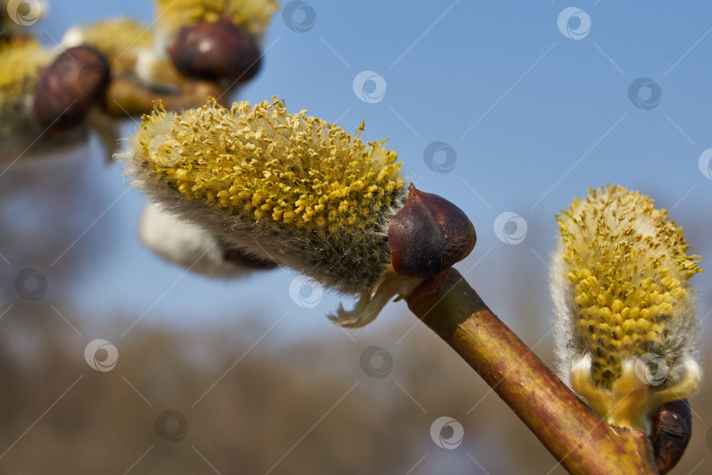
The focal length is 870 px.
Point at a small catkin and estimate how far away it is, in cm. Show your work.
Location: (275, 187)
Edge pixels: (135, 135), (386, 227)
Span in the image = √((386 - 135)² + (227 - 135)²) = 267 px
True span ≈ 2.3 cm
Depth = focal length × true span / span in the image = 870 × 2.3 / 267 = 7.5 cm
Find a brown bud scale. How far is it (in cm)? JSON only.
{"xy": [428, 236], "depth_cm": 7.4}
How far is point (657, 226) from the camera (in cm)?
8.0
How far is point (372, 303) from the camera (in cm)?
7.9
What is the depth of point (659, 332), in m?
0.076
